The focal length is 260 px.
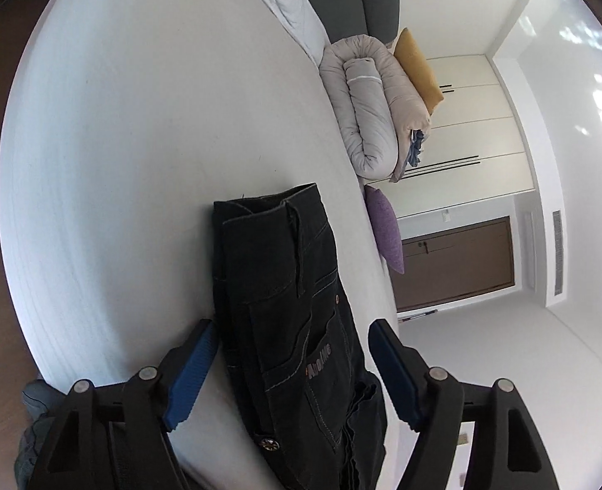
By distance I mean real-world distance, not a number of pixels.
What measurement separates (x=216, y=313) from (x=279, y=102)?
11.98 inches

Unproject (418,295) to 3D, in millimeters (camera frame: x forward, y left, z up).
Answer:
(2986, -1509, -638)

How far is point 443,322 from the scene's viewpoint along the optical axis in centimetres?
260.0

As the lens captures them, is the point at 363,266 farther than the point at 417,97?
No

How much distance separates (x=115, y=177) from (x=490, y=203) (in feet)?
11.400

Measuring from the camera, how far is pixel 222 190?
0.157m

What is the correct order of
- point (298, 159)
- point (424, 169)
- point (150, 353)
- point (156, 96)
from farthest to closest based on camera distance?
point (424, 169)
point (298, 159)
point (156, 96)
point (150, 353)

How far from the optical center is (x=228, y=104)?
7.33 inches

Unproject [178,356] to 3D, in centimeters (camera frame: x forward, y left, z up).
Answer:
(8.2, 4.6, -4.2)

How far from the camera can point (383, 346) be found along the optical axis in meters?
0.094

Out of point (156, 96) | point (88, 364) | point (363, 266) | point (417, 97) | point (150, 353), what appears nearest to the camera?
point (88, 364)

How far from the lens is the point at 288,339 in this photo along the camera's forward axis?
0.114 metres

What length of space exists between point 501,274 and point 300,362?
3.624 meters

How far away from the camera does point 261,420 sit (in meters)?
0.101

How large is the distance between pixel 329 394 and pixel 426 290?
3.211 m

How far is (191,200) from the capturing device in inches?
5.03

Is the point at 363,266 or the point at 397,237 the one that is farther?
the point at 397,237

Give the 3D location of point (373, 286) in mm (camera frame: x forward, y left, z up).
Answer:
(732, -216, -122)

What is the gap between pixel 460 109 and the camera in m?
1.953

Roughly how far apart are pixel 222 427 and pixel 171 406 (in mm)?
61

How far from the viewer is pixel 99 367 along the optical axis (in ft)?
0.205

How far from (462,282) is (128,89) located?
11.465 feet

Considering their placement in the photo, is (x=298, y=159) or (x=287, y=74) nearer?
(x=298, y=159)
